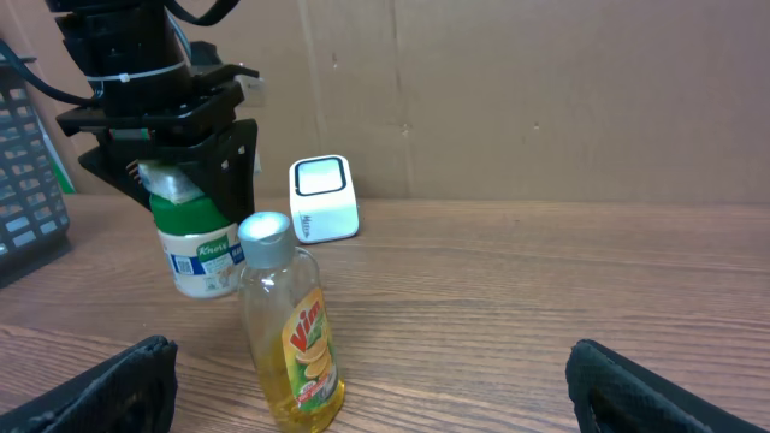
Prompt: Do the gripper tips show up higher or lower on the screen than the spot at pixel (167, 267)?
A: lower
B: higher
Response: A

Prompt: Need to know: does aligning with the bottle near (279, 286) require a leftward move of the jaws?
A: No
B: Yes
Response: B

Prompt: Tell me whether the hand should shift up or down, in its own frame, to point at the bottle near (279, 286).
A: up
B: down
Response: B

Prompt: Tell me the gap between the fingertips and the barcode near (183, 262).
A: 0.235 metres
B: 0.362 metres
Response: A

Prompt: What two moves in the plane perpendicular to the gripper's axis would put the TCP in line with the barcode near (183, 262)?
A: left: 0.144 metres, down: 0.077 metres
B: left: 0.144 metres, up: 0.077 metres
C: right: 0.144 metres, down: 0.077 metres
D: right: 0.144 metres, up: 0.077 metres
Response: A

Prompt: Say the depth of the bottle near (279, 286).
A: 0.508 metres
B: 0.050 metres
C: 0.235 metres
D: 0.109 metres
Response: C

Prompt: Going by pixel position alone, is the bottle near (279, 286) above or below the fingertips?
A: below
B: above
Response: B

